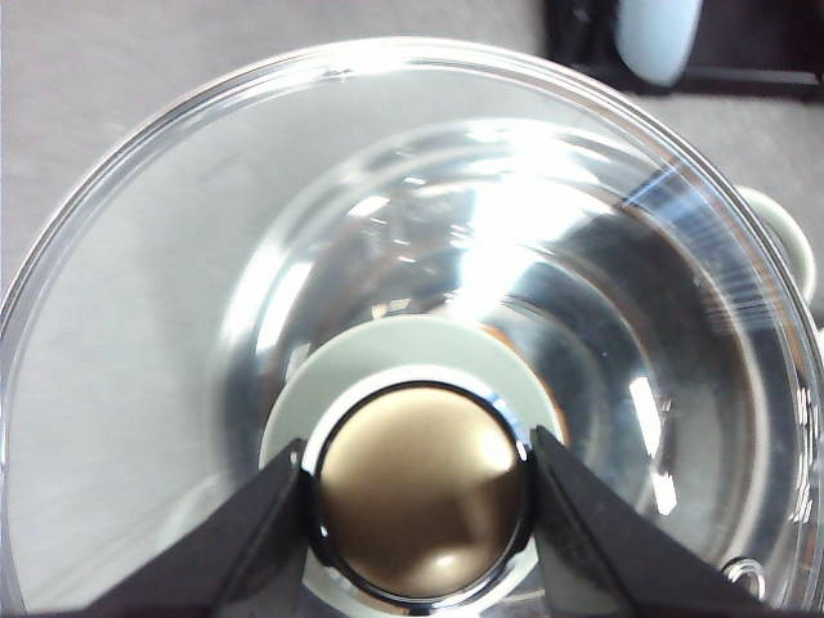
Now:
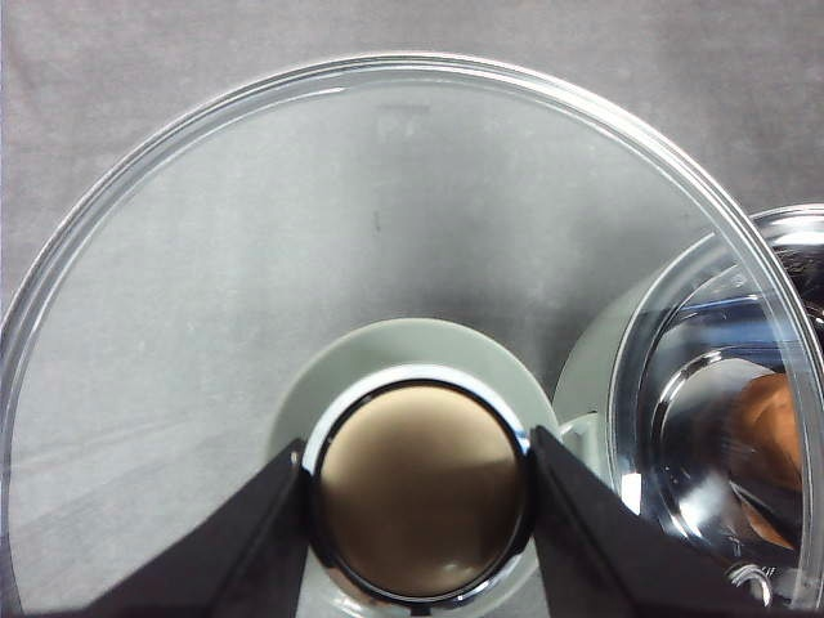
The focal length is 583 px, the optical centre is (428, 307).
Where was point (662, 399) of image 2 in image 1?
hidden
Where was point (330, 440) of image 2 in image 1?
moved
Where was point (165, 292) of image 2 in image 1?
out of view
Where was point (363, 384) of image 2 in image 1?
moved
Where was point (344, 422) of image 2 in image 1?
moved
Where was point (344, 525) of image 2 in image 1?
moved
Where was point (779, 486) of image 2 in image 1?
hidden
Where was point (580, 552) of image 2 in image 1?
on the gripper
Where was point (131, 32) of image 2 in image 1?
out of view
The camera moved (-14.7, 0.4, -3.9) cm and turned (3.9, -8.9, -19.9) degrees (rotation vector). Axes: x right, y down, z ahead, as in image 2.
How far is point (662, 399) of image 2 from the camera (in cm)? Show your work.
Match in image 1: hidden, so can't triangulate
Estimated depth ≈ 37.0 cm
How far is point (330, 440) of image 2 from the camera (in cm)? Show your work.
Match in image 1: it moved, so can't triangulate
Estimated depth ≈ 10.8 cm
